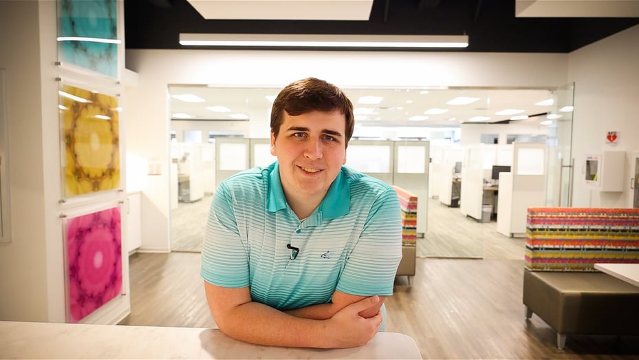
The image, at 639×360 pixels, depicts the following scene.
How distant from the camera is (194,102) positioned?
610 cm

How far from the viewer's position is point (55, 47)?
96.6 inches

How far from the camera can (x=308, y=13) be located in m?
4.14

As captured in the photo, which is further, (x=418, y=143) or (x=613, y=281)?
(x=418, y=143)

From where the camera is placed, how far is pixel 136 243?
5359 millimetres

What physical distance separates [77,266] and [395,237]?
8.65ft

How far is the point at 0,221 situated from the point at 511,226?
7.22m

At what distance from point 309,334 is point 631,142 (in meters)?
5.10

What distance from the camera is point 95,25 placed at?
285 cm

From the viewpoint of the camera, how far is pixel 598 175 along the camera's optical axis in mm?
4469

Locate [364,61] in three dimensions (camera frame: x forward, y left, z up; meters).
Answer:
(5.34, -0.67, 1.78)

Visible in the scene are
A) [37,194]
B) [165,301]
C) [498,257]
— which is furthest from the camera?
[498,257]

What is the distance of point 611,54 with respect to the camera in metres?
4.55

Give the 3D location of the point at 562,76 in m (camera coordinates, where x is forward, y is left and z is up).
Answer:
(5.32, -3.65, 1.54)

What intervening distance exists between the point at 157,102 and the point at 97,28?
2636 millimetres

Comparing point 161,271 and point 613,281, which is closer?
point 613,281

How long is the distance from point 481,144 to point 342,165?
323 inches

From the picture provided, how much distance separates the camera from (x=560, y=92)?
5.38 metres

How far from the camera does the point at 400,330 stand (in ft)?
10.3

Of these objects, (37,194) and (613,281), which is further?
(613,281)

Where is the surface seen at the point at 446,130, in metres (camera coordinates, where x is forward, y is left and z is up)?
(9.38, -3.34, 1.31)

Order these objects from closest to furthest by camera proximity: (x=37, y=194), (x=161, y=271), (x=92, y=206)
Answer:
(x=37, y=194) → (x=92, y=206) → (x=161, y=271)

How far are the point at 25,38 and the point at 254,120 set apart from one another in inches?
135
